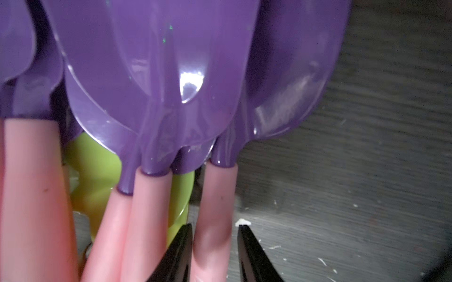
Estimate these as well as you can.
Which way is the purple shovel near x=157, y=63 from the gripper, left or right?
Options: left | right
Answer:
left
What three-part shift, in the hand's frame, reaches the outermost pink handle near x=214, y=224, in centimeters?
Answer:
left: 0.3 cm, up: 1.7 cm, back: 0.8 cm
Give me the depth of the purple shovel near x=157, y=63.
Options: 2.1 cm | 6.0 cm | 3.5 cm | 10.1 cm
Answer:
6.0 cm
